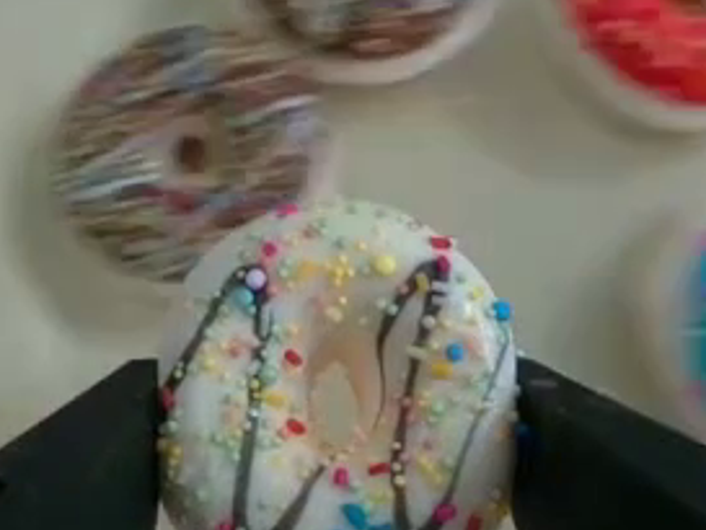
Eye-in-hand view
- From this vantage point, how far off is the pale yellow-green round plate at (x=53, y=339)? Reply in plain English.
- Maybe 136 millimetres.
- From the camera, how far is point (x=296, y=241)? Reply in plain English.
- Roughly 94 millimetres.
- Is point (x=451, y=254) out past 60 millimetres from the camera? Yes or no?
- Yes
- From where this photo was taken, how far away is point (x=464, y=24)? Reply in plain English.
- 145 millimetres or so.
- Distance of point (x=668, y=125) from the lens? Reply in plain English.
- Its depth is about 149 millimetres.
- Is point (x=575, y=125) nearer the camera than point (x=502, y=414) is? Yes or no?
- No
